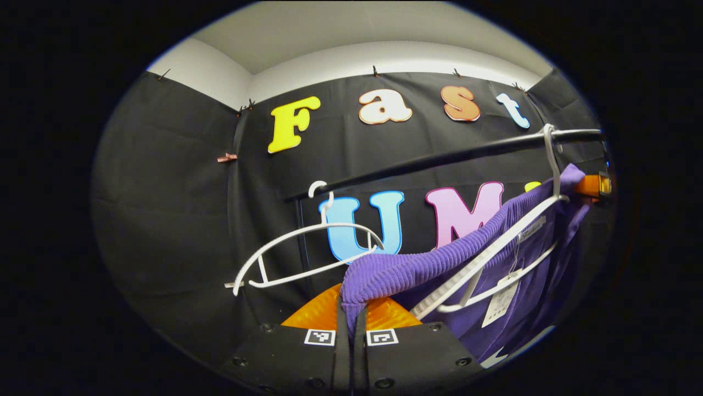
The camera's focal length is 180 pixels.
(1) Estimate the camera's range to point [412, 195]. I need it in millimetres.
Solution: 592 mm
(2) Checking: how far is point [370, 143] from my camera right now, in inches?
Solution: 25.9 in
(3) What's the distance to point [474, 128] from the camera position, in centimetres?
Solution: 56.1 cm
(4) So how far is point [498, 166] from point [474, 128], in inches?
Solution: 8.4 in
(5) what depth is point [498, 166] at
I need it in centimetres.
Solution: 52.6 cm
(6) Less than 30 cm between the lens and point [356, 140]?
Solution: No
